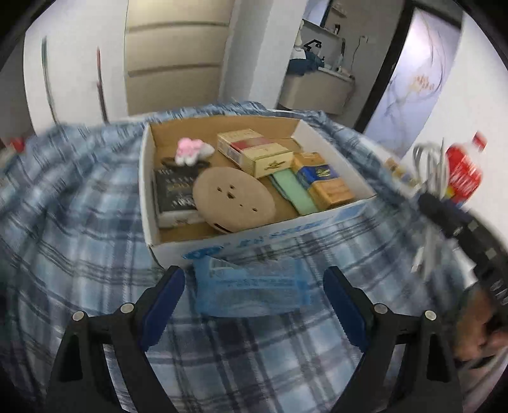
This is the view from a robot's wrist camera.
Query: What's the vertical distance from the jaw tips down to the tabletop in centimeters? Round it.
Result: 3 centimeters
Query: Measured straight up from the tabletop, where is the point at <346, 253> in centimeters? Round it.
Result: 0 centimeters
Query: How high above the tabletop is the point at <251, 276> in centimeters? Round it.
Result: 3 centimeters
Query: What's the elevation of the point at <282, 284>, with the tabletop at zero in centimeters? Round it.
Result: 2 centimeters
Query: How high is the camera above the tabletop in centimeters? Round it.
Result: 15 centimeters
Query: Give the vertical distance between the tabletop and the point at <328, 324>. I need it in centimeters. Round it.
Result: 0 centimeters
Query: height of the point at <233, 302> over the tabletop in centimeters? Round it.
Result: 2 centimeters
